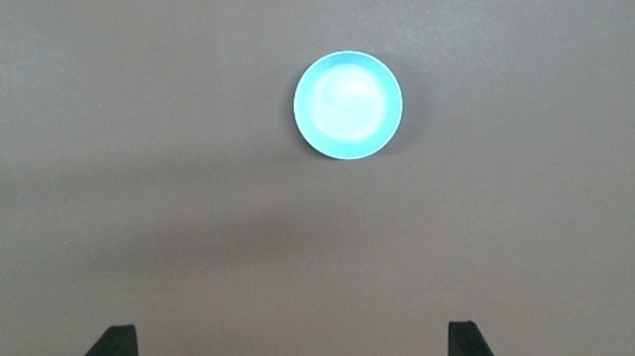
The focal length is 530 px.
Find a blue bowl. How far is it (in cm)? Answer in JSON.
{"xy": [347, 94], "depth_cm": 62.2}
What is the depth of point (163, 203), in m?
0.650
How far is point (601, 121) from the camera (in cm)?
62.5
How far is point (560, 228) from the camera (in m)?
0.641
